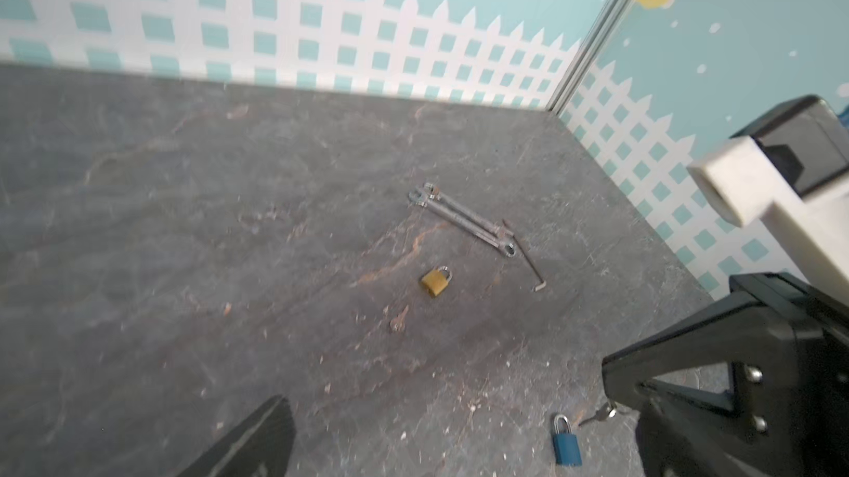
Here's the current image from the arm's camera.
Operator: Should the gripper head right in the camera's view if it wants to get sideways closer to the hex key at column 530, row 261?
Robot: Yes
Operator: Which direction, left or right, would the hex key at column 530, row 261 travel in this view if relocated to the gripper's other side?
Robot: Left
